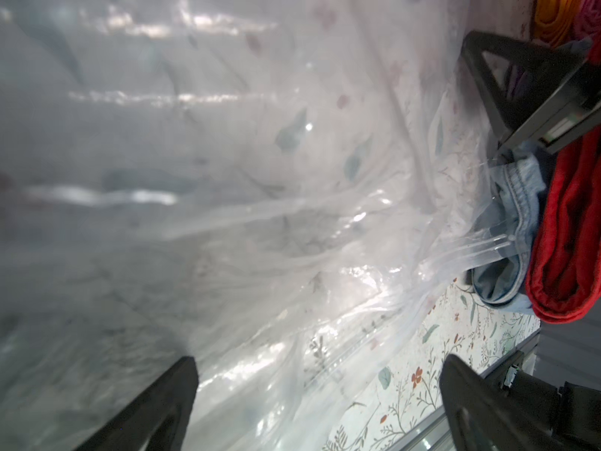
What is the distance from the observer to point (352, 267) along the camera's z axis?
0.488 ft

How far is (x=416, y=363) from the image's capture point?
21.5cm

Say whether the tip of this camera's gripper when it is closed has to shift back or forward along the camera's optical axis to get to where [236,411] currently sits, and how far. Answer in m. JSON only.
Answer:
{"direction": "forward", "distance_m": 0.026}

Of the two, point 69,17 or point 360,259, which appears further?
point 360,259

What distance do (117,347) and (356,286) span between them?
0.115m

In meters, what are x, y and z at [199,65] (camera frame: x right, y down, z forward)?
(-0.034, -0.051, 0.089)

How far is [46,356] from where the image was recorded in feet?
0.258

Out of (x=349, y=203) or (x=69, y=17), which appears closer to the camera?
(x=69, y=17)

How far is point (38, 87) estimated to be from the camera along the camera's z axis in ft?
0.226

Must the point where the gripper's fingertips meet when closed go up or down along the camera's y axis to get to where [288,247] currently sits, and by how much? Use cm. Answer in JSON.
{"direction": "up", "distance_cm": 4.1}

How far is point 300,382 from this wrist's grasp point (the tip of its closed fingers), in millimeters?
53

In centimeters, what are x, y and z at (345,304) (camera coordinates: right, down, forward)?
(2.8, 4.4, 15.0)

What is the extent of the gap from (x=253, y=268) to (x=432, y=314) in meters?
0.188

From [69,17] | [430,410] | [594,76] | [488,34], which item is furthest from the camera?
[430,410]

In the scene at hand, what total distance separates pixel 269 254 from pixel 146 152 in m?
0.058

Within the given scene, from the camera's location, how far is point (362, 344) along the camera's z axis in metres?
0.165

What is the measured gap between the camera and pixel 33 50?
2.65 inches

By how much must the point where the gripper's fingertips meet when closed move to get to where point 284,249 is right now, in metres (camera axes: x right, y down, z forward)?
(-0.014, -0.040, 0.024)

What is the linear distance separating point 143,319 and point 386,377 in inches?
6.90

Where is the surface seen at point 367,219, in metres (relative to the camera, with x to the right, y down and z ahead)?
(0.041, -0.004, 0.149)

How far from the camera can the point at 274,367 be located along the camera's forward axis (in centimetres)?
12.8

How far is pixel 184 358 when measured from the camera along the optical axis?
0.093 meters

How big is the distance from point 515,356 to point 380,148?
51.4cm

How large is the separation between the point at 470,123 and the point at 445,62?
2.51 inches

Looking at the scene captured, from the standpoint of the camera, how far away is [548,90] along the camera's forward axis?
0.144 meters

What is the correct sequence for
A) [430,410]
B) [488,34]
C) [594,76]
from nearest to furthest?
1. [594,76]
2. [488,34]
3. [430,410]

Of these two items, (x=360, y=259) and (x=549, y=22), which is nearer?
(x=360, y=259)
